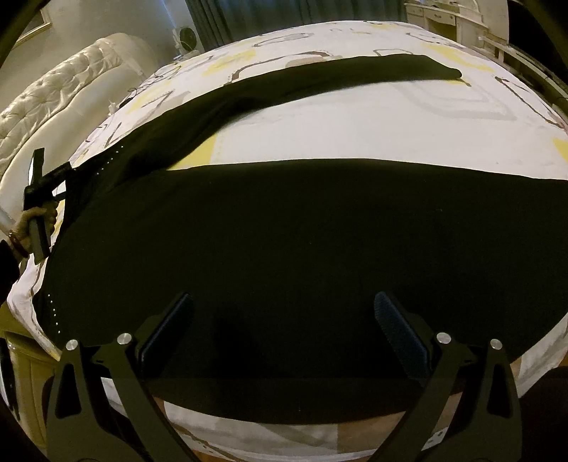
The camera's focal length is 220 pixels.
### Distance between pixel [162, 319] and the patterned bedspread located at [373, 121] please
248 millimetres

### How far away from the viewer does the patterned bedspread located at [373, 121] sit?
202 millimetres

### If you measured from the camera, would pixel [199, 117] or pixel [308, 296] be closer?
pixel [308, 296]

